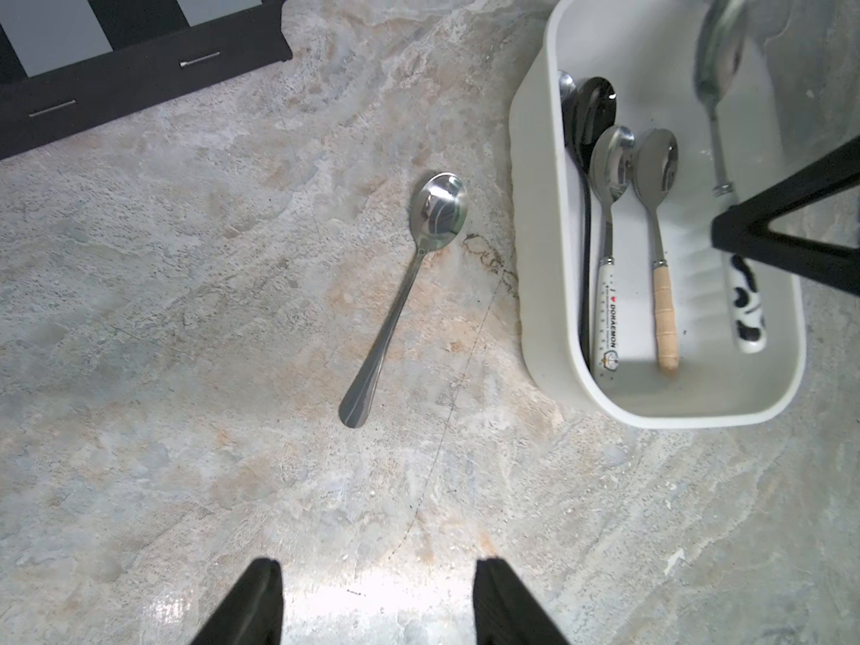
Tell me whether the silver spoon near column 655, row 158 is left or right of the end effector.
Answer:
Right
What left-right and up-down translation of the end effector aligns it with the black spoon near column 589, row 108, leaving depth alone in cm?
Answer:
15.1 cm to the right, 10.9 cm up
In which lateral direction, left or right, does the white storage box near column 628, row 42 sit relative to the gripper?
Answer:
Right
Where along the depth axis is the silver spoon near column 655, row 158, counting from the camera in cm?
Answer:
29.1 cm
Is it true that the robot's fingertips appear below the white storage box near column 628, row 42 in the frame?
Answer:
Yes
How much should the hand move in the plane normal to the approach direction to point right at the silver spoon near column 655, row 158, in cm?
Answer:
20.6 cm to the right, 7.9 cm up
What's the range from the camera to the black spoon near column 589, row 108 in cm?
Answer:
28.0 cm
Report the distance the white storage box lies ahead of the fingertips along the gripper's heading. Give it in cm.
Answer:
26.4 cm
